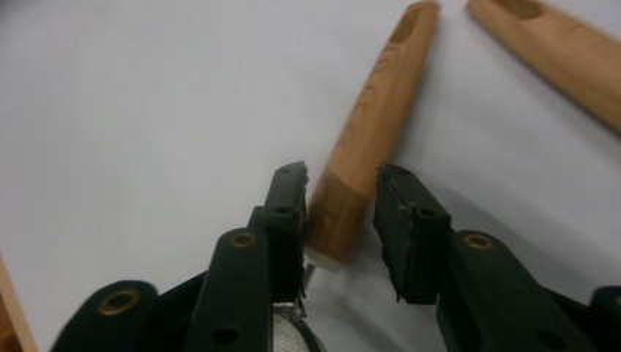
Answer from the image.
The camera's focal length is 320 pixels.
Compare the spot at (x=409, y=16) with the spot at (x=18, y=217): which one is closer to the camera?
the spot at (x=409, y=16)
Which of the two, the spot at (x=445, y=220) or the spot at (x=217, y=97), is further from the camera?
the spot at (x=217, y=97)
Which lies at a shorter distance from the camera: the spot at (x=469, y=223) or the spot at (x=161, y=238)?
the spot at (x=469, y=223)
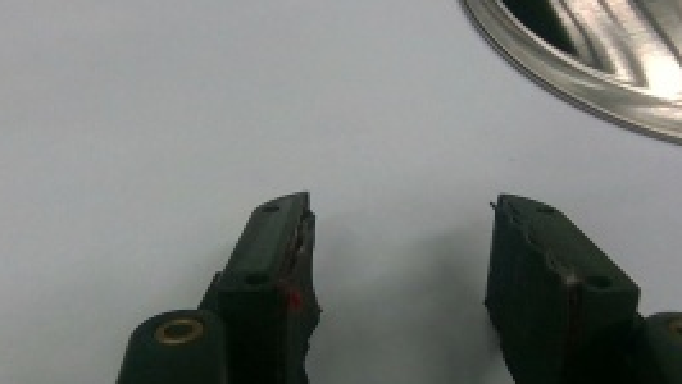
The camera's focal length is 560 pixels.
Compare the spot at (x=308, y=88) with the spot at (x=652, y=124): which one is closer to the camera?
the spot at (x=652, y=124)
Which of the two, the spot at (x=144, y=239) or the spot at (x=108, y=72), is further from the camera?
the spot at (x=108, y=72)
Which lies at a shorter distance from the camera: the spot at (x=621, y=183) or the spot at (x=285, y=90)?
the spot at (x=621, y=183)
